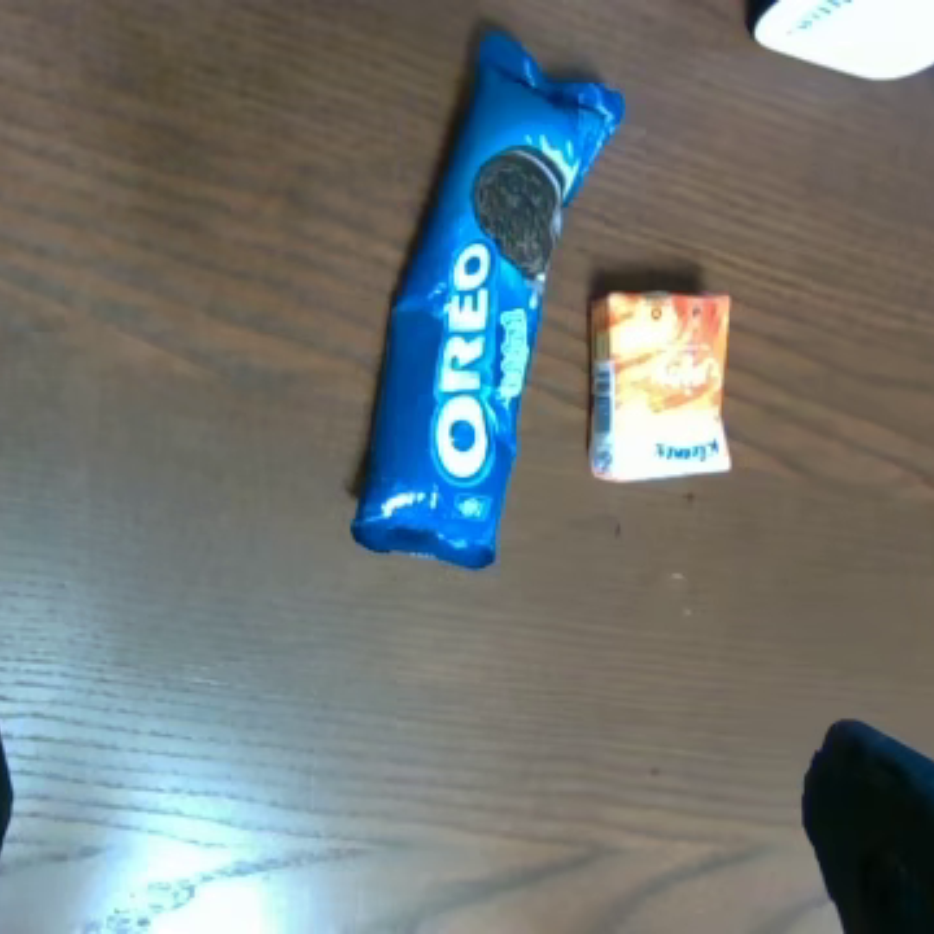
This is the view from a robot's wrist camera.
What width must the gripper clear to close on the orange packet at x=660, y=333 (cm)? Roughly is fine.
~5 cm
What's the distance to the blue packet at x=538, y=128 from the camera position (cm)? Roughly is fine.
~31 cm
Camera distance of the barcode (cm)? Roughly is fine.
~34 cm
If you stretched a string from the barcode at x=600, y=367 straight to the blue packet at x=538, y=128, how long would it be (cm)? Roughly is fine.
~9 cm
